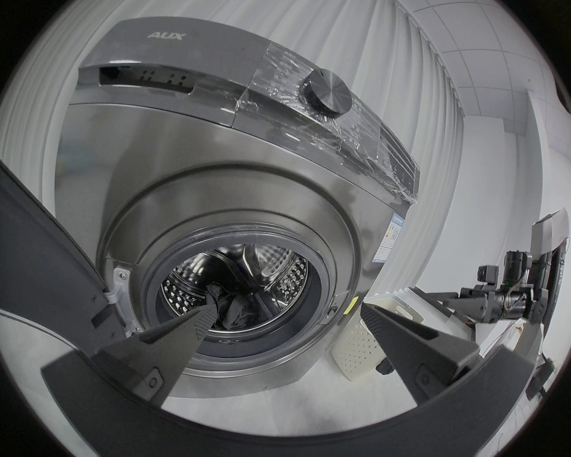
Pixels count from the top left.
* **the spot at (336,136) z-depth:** 158 millimetres
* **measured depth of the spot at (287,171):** 165 millimetres
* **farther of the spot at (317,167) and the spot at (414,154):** The spot at (414,154)
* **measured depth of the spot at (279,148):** 149 millimetres
